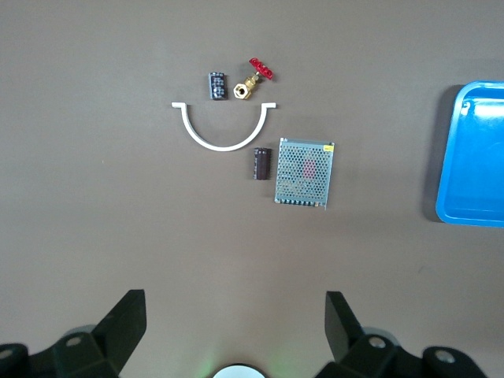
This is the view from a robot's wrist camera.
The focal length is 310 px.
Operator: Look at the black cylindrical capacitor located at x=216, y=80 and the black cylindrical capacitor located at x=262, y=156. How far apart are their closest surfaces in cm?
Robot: 10.9
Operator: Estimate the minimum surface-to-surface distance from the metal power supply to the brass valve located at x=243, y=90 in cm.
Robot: 9.8
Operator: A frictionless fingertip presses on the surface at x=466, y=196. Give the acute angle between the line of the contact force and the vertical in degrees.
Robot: 0
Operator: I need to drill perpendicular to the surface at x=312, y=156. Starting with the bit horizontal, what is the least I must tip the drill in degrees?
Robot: 82
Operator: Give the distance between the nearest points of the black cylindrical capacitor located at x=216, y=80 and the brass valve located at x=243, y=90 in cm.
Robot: 2.0
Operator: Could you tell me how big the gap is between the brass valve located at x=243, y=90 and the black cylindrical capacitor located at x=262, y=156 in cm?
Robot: 9.2
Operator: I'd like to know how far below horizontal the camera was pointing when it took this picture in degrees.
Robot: 78
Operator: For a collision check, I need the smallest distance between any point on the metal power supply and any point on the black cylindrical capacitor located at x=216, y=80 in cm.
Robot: 13.0
